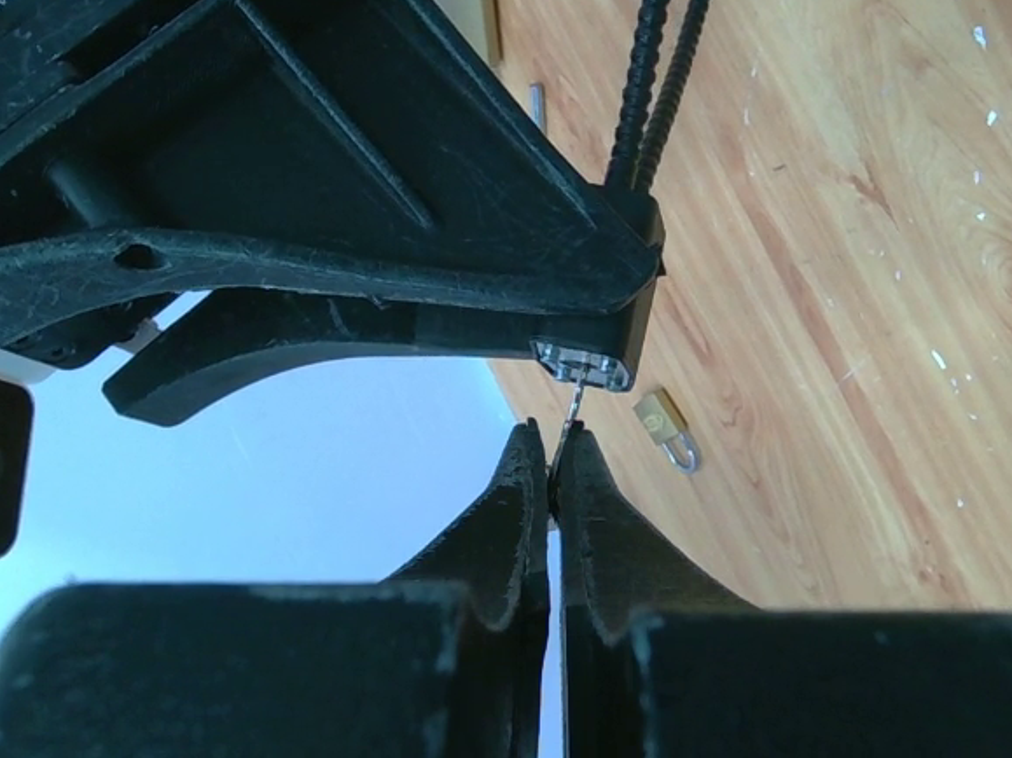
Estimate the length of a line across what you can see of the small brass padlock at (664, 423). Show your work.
Actual span ≈ 6.1 cm
Edges: (646, 395), (695, 472)
Span in pixels = sqrt((695 - 646)^2 + (472 - 395)^2) = 91 px
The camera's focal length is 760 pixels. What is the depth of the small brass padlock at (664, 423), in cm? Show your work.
Distance from the camera = focal length * actual span / span in pixels = 760 * 6.1 / 91 = 50.9 cm
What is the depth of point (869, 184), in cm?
29.9
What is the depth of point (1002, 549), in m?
0.32
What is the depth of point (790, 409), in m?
0.40
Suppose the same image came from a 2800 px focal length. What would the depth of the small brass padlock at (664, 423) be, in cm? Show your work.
Distance from the camera = focal length * actual span / span in pixels = 2800 * 6.1 / 91 = 187.7 cm
